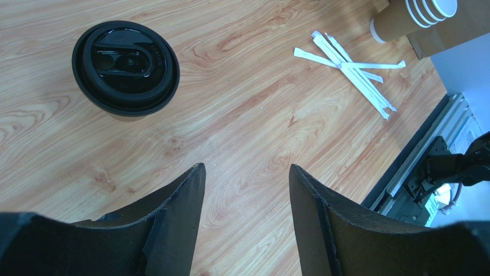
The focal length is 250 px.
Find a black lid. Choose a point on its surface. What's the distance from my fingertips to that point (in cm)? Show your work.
Where the fingertips would meet: at (247, 172), depth ≈ 14.9 cm
Black lid: at (124, 64), depth ≈ 21.5 cm
Forward = object depth − fingertip depth = 21.5 − 14.9 = 6.6 cm
Right of the fingertips ≈ -10.7 cm
Down from the fingertips ≈ -8.5 cm
Distance = √(forward² + right² + down²) = √(6.6² + (-10.7)² + (-8.5)²) = 15.2 cm
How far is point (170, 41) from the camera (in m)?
0.342
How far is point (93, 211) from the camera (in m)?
0.273
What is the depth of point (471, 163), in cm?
46.5
